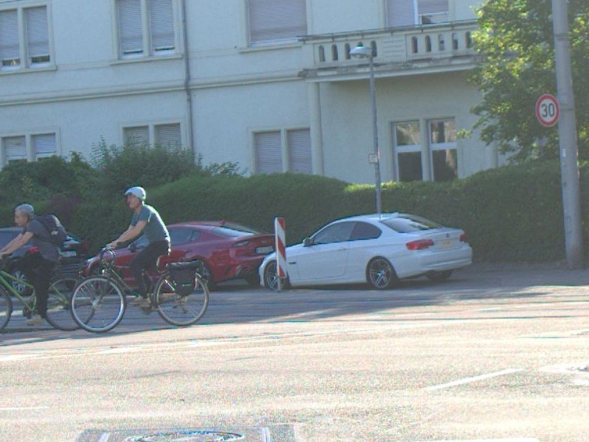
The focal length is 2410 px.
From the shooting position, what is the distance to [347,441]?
13848 mm

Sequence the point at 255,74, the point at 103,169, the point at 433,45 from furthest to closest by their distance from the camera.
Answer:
the point at 255,74
the point at 433,45
the point at 103,169

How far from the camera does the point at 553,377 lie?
17.5m

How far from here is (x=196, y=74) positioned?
236 ft

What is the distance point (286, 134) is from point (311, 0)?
13.0 feet

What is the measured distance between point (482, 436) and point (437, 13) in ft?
181

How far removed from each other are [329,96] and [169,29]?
678 centimetres

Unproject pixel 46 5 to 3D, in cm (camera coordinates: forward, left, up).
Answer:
(7423, 766, 662)

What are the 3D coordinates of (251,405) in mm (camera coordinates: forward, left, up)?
(16389, 289, -1246)

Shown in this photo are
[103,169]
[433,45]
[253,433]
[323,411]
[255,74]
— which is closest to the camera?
[253,433]

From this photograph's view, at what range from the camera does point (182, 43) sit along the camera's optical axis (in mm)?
72398

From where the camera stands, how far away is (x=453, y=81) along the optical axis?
68.3m

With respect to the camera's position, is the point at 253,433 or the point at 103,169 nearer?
the point at 253,433

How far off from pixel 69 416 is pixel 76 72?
5839 cm

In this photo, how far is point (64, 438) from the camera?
1454 cm

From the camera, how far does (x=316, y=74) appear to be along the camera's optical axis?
230ft

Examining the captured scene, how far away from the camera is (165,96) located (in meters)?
72.5

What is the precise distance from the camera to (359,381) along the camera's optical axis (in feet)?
58.2

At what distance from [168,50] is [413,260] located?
29.0 metres

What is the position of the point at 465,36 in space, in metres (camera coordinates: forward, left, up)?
(66.22, -4.68, 5.01)

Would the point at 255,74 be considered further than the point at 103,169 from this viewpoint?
Yes

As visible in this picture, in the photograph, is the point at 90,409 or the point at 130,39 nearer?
the point at 90,409

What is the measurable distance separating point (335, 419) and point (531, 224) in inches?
1257
